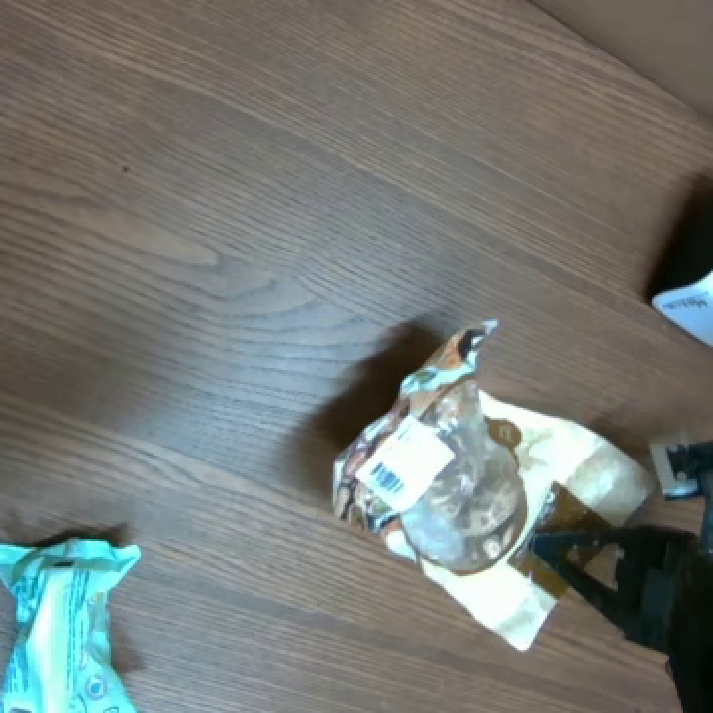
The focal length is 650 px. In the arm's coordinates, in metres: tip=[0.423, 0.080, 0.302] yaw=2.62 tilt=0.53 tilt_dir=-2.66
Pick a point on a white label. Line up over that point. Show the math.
White label: pixel (410, 456)
Going straight down, the gripper lands at: (164, 404)
Gap right in the picture ≈ 0.125 m
Gap up in the picture ≈ -0.024 m
Picture right, in the arm's axes = (cos(yaw), sin(yaw)) = (cos(2.62), sin(2.62)) = (-0.867, 0.498)
Picture up, in the arm's axes = (-sin(yaw), cos(yaw)) = (-0.498, -0.867)
Move = gap right * picture right + gap up * picture up = 0.125 * (-0.867, 0.498) + (-0.024) * (-0.498, -0.867) = (-0.096, 0.083) m
Target = tip + move = (0.423, 0.080) + (-0.096, 0.083) = (0.327, 0.163) m
Distance to move = sqrt((-0.096)^2 + 0.083^2) = 0.127 m
Lined up already (within 0.02 m)? 0.127 >= 0.02, so no
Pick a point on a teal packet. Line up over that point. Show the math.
Teal packet: pixel (60, 577)
Going straight down, the gripper lands at: (164, 404)
Gap right in the picture ≈ -0.056 m
Gap up in the picture ≈ -0.089 m
Picture right, in the arm's axes = (cos(yaw), sin(yaw)) = (cos(2.62), sin(2.62)) = (-0.867, 0.498)
Picture up, in the arm's axes = (-sin(yaw), cos(yaw)) = (-0.498, -0.867)
Move = gap right * picture right + gap up * picture up = -0.056 * (-0.867, 0.498) + (-0.089) * (-0.498, -0.867) = (0.093, 0.049) m
Target = tip + move = (0.423, 0.080) + (0.093, 0.049) = (0.516, 0.129) m
Distance to move = sqrt(0.093^2 + 0.049^2) = 0.105 m
Lined up already (within 0.02 m)? 0.105 >= 0.02, so no
